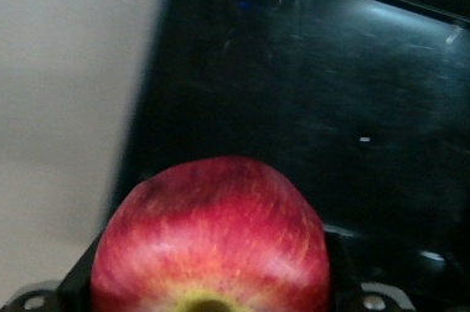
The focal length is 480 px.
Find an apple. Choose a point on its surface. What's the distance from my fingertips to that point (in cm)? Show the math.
Where the fingertips would meet: at (219, 269), depth: about 16.4 cm
Apple: at (211, 281), depth: about 11.8 cm
Forward = object depth - fingertip depth = 11.8 - 16.4 = -4.6 cm
Right of the fingertips: about 0.1 cm
Down from the fingertips: about -1.5 cm
Straight-line distance = sqrt(forward^2 + right^2 + down^2) = sqrt((-4.6)^2 + 0.1^2 + (-1.5)^2) = 4.8 cm
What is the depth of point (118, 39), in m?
0.353
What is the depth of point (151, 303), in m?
0.118
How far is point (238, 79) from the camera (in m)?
0.357
